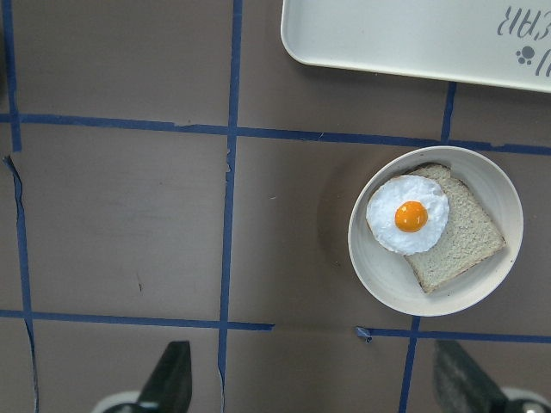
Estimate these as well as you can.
### checking depth order, the spot at (68, 30) or the spot at (396, 329) nearer the camera?
the spot at (68, 30)

### please estimate depth for the spot at (522, 319)
506 millimeters

### Determine the distance from the spot at (135, 235) to the spot at (522, 319).
494 millimeters

### Is it more than 700 millimeters from the camera to the spot at (378, 223)? Write 1 for yes and 0 for no.
0

